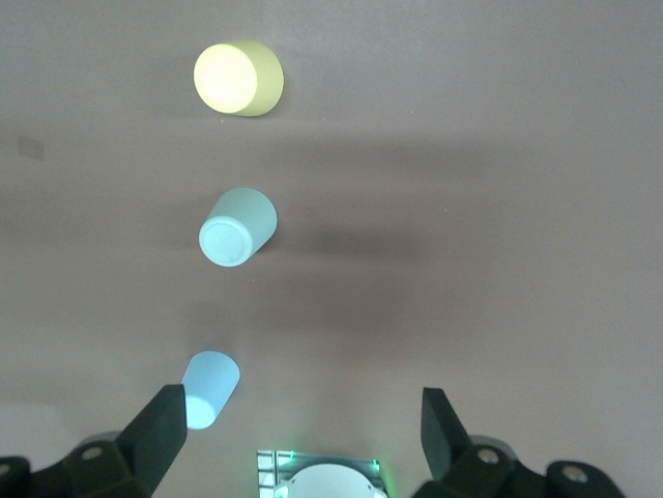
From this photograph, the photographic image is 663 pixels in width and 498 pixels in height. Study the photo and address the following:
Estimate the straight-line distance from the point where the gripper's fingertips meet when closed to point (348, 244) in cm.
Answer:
33.6

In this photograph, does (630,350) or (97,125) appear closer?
(97,125)

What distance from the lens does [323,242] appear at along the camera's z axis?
0.493m

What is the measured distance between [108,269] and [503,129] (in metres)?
0.515

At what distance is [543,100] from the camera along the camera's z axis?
1.358 feet

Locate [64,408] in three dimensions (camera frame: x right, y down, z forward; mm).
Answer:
(-430, 251, 634)

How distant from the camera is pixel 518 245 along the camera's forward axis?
0.480m

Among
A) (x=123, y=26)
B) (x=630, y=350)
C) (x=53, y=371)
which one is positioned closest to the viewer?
(x=123, y=26)

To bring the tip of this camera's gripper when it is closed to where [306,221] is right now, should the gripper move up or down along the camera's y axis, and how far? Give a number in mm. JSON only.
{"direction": "up", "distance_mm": 95}

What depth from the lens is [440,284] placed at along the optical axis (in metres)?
0.507

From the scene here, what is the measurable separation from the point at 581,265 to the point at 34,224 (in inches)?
27.02

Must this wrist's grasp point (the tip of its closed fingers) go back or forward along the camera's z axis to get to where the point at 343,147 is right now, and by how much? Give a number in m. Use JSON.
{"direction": "forward", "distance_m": 0.282}

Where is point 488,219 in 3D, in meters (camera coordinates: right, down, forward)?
(0.181, -0.037, 0.469)

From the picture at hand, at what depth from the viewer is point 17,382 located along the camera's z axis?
2.022 ft

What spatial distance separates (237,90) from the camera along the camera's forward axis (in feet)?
1.157

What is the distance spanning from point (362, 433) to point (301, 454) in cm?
11.0

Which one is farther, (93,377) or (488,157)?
(93,377)

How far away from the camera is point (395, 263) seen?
0.499m

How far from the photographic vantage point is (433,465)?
5.11 inches

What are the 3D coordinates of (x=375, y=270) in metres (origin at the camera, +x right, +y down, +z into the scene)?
(0.052, 0.025, 0.504)

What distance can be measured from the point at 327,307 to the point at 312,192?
15.7 centimetres

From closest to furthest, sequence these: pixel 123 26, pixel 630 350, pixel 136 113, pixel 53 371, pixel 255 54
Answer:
1. pixel 255 54
2. pixel 123 26
3. pixel 136 113
4. pixel 630 350
5. pixel 53 371

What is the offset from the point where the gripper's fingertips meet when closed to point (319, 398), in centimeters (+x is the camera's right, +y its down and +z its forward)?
(-1.1, 16.0, 43.1)

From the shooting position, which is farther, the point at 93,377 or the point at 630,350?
the point at 93,377

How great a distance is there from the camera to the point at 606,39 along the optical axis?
15.34 inches

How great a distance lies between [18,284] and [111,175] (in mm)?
226

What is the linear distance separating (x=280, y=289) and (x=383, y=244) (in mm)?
147
